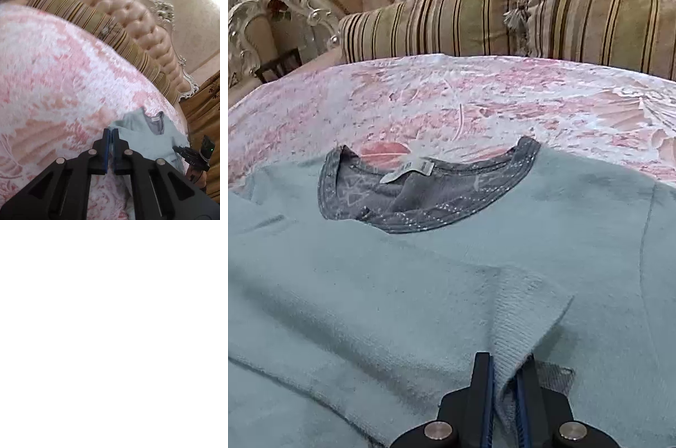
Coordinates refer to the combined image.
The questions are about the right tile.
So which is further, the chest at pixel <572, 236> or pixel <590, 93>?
Pixel <590, 93>
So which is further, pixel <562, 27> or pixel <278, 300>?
Pixel <562, 27>
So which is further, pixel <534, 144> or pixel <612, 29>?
Pixel <612, 29>
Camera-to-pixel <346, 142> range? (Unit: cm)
Roughly 29.9 centimetres
